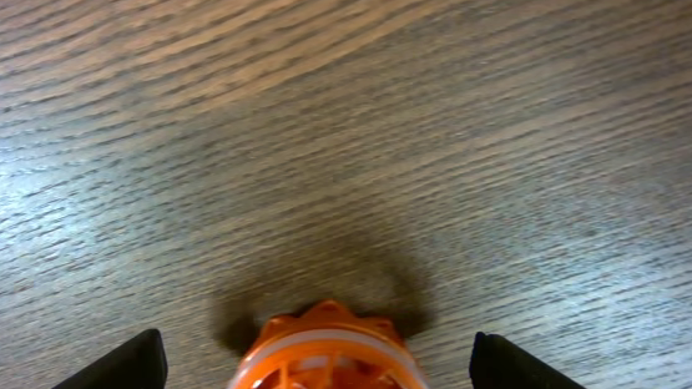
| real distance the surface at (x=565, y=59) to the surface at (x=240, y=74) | 82 millimetres |
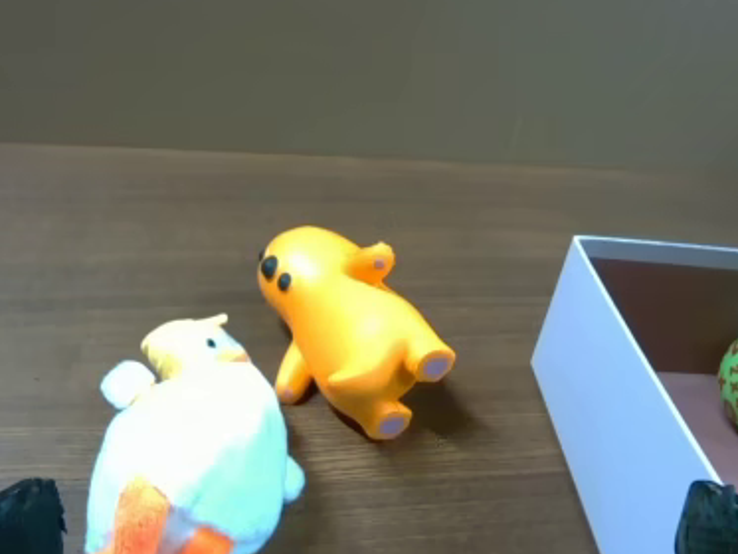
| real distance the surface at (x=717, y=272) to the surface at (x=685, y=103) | 363 millimetres |
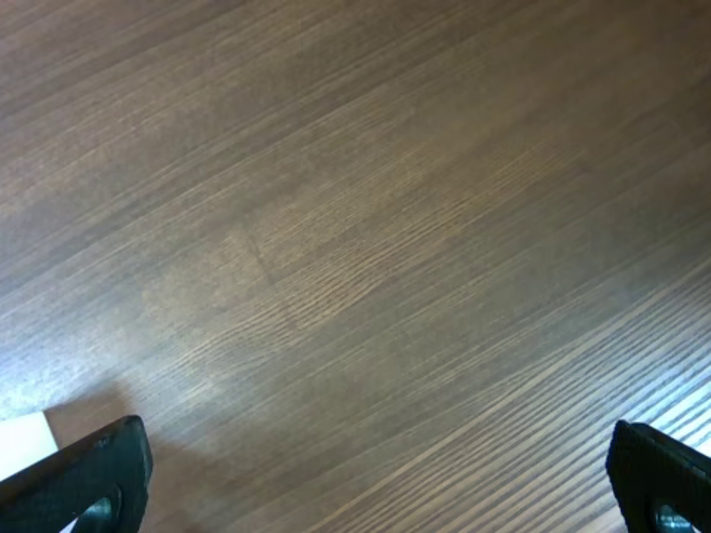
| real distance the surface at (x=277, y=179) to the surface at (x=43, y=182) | 188 millimetres |
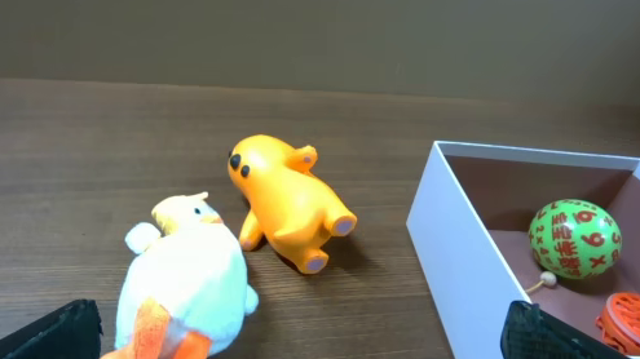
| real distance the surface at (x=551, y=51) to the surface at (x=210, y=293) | 665 millimetres |
